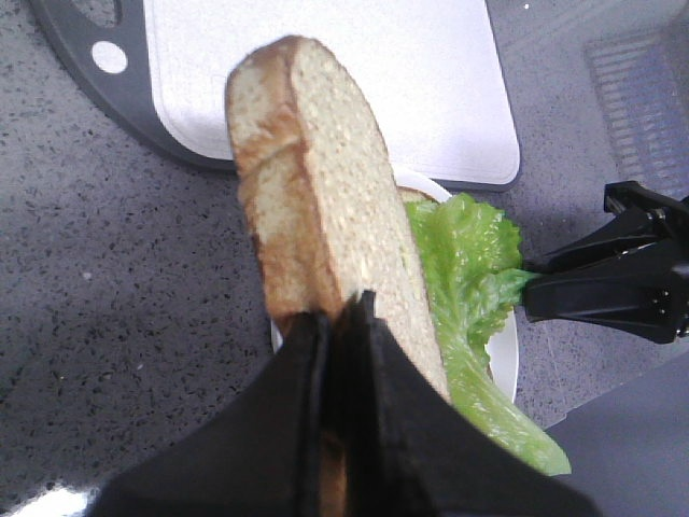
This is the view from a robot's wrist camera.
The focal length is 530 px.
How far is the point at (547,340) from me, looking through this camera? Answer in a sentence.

The camera is 41.0 centimetres from the point at (547,340).

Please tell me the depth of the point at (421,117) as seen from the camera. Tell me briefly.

Estimated at 37.5 centimetres.

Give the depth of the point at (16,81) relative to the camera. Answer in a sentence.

The camera is 21.9 centimetres from the point at (16,81).

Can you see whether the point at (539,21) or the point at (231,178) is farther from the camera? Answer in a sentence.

The farther one is the point at (539,21).

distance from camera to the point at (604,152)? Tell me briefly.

Depth: 56.3 centimetres.

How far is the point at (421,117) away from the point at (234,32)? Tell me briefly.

14.5 centimetres

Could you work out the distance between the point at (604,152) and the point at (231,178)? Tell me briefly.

Estimated: 44.6 centimetres.

